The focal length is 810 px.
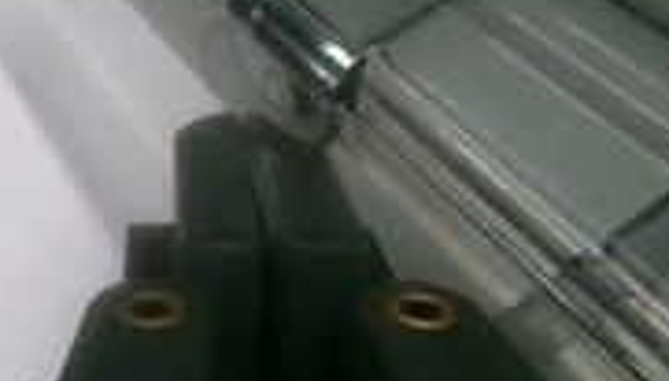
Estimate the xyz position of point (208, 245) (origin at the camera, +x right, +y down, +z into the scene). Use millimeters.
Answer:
(-12, 5, 77)

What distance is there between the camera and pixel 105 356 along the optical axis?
6.2cm

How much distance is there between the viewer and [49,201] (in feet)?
0.435

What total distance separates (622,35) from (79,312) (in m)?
0.101

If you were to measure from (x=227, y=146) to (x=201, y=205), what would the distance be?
15 millimetres

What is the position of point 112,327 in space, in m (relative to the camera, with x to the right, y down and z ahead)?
(-0.019, 0.012, 0.066)

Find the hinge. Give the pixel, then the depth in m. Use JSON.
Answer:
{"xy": [297, 57], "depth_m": 0.088}

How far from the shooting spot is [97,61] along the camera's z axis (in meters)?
0.150

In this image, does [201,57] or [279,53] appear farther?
[201,57]

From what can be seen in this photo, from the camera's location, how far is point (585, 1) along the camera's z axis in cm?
14.9

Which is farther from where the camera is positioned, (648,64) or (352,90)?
(648,64)

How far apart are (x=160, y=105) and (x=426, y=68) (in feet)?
0.154

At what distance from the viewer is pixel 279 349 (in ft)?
0.252

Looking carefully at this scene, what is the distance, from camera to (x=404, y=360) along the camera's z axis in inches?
2.58

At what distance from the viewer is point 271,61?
95 mm

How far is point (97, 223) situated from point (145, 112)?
0.024 meters

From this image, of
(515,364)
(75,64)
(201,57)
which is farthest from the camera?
(75,64)

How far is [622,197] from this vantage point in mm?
127
